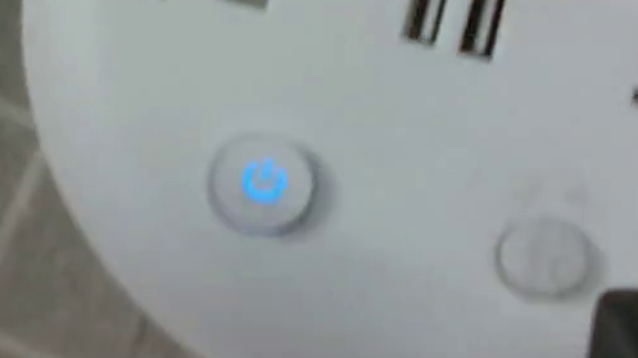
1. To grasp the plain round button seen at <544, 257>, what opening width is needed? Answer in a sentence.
From the image, the width of the plain round button seen at <544, 257> is estimated at 0.6 inches.
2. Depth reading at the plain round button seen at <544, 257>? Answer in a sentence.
The distance between the lens and the plain round button seen at <544, 257> is 6.7 inches.
